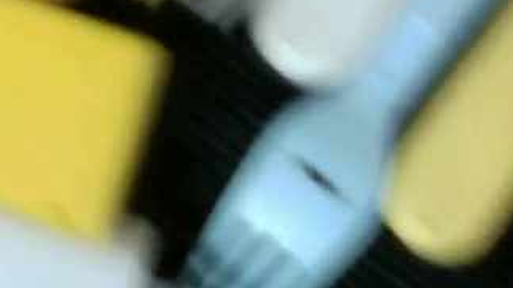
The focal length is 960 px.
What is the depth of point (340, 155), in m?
0.208
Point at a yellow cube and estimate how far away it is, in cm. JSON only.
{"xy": [46, 89], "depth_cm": 18.2}
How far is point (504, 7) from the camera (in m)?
0.201
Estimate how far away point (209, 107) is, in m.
0.217
